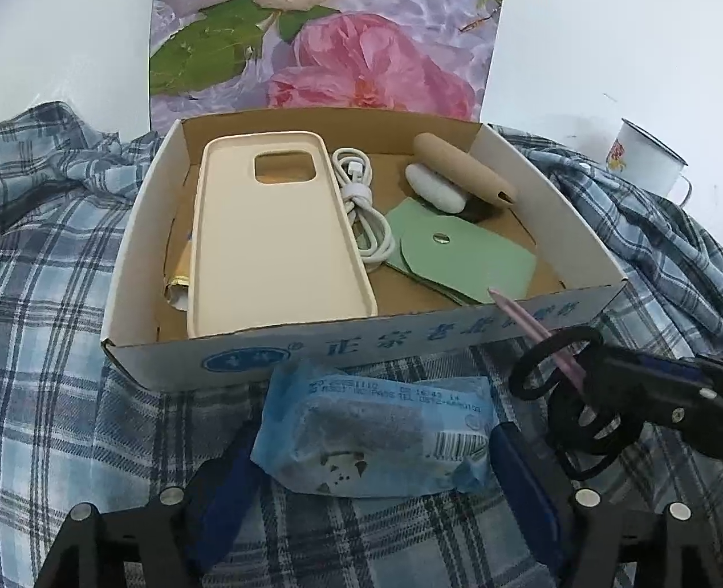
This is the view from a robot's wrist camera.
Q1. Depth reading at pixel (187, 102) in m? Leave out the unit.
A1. 0.239

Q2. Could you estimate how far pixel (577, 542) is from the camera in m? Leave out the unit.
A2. 0.050

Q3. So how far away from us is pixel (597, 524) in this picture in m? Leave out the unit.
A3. 0.051

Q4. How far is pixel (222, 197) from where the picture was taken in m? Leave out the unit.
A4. 0.166

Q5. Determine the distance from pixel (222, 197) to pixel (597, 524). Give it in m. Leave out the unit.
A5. 0.196

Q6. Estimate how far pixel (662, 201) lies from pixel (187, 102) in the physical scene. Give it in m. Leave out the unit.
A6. 0.507

